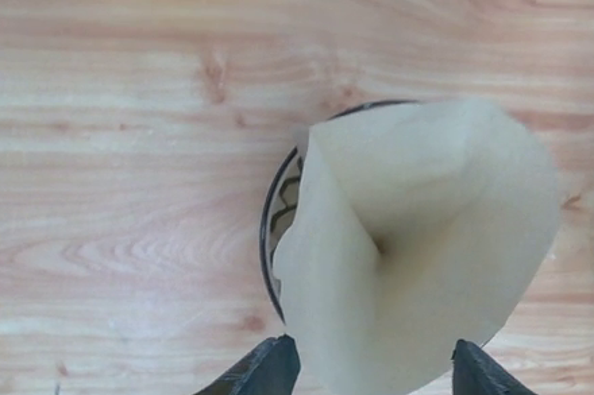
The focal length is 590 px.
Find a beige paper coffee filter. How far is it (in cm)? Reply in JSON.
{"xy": [416, 240], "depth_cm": 26.3}
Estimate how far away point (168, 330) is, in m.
0.406
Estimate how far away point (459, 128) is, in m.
0.210
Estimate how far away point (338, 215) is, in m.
0.229
